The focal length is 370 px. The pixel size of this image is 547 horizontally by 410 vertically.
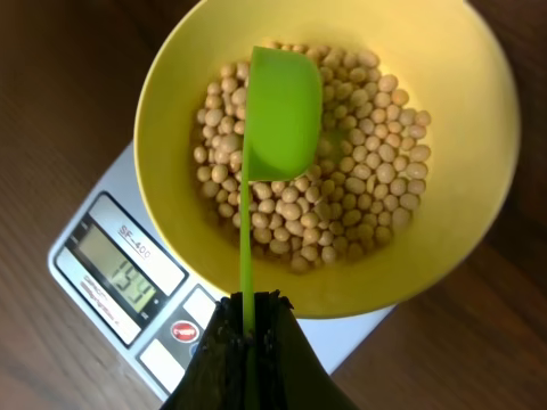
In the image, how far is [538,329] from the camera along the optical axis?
7.15 inches

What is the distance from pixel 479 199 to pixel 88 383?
0.220 meters

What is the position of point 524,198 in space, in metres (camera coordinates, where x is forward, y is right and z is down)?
(0.188, 0.120, -0.003)

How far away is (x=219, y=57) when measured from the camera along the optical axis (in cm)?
14.4

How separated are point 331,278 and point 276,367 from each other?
0.080 metres

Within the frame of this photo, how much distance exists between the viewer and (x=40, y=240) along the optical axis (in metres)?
0.219

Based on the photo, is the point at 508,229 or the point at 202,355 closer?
the point at 202,355

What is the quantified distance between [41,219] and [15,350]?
0.083 metres

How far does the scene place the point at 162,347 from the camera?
18.6 centimetres

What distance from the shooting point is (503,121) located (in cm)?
11.4

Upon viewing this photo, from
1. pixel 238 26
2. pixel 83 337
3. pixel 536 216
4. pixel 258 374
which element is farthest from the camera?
pixel 83 337

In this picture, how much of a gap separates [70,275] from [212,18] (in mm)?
155

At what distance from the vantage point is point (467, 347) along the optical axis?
184 mm

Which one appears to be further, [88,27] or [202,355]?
[88,27]

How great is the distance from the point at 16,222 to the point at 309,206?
0.193 metres

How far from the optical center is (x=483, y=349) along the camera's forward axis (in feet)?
0.602

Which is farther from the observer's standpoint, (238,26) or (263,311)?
(238,26)

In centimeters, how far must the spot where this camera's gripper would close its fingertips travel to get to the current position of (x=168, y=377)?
11.4

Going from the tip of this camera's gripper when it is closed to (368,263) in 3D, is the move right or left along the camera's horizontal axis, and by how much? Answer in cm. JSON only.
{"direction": "right", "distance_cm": 4.4}

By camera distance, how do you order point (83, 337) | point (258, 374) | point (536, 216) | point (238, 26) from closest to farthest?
1. point (258, 374)
2. point (238, 26)
3. point (536, 216)
4. point (83, 337)

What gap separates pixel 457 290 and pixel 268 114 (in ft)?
0.438

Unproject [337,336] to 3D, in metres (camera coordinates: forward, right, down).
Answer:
(0.170, 0.029, 0.059)

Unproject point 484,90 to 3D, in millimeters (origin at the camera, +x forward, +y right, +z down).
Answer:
(119, 65, -35)

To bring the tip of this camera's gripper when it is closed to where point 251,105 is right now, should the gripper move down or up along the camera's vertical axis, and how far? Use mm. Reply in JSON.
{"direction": "up", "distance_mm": 67}

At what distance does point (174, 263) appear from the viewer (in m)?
0.184

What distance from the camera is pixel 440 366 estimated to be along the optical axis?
0.607 ft

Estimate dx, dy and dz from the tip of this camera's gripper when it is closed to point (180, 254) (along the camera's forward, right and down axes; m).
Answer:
(0.026, -0.022, -0.018)
